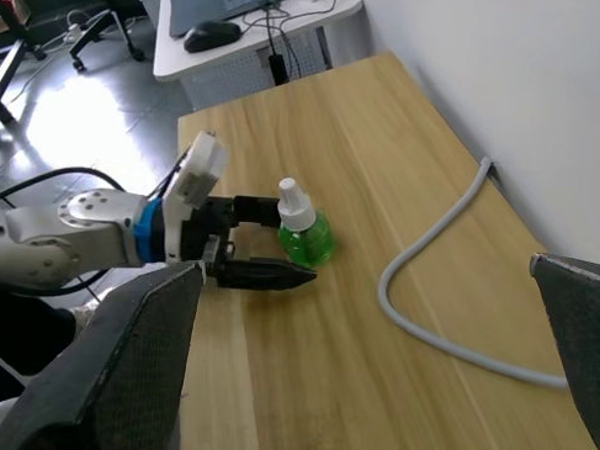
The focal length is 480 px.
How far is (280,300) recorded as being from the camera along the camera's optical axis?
390mm

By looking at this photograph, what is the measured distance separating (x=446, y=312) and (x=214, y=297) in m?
0.19

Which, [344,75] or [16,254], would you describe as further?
[344,75]

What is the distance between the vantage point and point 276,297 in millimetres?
393

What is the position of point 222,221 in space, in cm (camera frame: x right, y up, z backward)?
(-6.3, 0.3, -39.8)

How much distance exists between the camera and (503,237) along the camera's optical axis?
1.239 ft

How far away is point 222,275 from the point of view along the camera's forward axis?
0.38 metres

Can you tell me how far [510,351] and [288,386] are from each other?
0.15 metres

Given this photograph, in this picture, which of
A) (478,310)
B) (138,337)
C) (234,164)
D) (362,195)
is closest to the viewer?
(138,337)

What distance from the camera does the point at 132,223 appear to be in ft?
1.30

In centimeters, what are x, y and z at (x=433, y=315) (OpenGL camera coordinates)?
(9.7, -6.6, -34.5)

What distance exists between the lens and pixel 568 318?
8.8 centimetres

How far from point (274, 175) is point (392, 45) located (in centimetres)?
33.2

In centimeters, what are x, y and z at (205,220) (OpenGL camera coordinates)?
(-7.6, 0.4, -39.2)

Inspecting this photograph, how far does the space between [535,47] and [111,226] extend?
341 mm

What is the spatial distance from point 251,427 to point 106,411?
0.28 m

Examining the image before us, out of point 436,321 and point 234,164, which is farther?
point 234,164

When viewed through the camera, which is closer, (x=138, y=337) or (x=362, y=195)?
(x=138, y=337)

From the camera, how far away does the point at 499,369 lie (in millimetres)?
302

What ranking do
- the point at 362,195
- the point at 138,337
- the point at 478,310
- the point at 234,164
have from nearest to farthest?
the point at 138,337, the point at 478,310, the point at 362,195, the point at 234,164

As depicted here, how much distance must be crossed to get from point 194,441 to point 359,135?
1.118 feet

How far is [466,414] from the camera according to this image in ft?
0.95

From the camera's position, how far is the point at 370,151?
0.50 m
